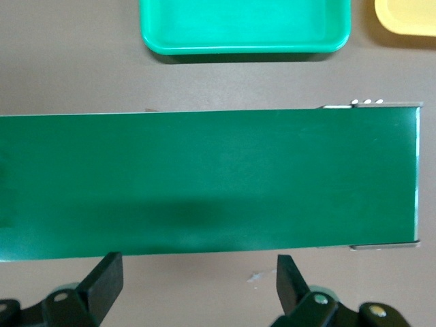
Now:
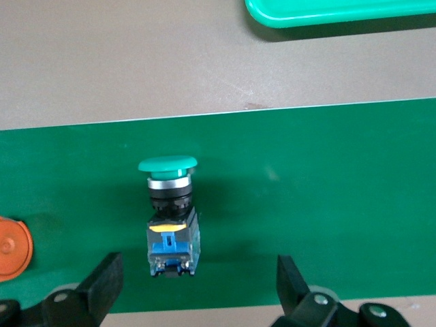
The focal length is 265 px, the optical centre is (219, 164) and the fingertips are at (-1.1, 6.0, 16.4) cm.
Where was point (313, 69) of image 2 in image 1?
[197, 86]
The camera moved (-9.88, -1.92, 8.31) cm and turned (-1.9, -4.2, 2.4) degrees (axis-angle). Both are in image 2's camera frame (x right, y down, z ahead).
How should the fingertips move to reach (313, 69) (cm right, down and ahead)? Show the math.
Match in image 1: (197, 86)
Lens distortion: small
Corrected for the turn = (197, 86) rotated by (1.9, 4.2, -2.4) degrees = (213, 77)
Disparity in x = 213 - 313 = -100 px
Pixels from centre = 213 - 219 = -6 px
Depth = (focal length × move right - pixels from centre × move ahead) / disparity = (265 × (-9.88) - (-6) × 8.31) / (-100) = (-2618.2 - (-49.86)) / (-100) = -2568.34 / (-100) = 25.7 cm
Right of the camera = (x - centre x) × depth / focal length = (313 - 219) × 25.7 / 265 = 9.1 cm
Down from the camera = (y - centre y) × depth / focal length = (69 - 164) × 25.7 / 265 = -9.2 cm
From the fingertips = (right, down, depth) - fingertips = (9.1, -9.2, 25.7) - (-1.1, 6.0, 16.4) = (10.2, -15.2, 9.3) cm
Is that point where the fingertips would close? no
